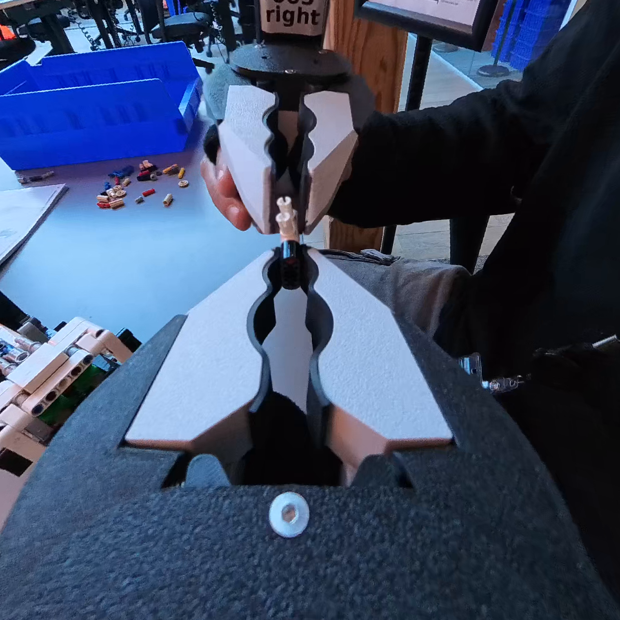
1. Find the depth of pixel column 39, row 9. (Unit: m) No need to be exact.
2.44 m.
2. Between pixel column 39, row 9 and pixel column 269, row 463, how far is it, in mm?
roughly 4075 mm
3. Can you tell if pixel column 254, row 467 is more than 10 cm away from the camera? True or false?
True.
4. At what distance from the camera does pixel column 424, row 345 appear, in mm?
Pixel column 424, row 345 sits about 89 mm away.
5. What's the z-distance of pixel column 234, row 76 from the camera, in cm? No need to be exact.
Looks like 17 cm.
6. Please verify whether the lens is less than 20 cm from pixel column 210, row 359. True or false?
True.
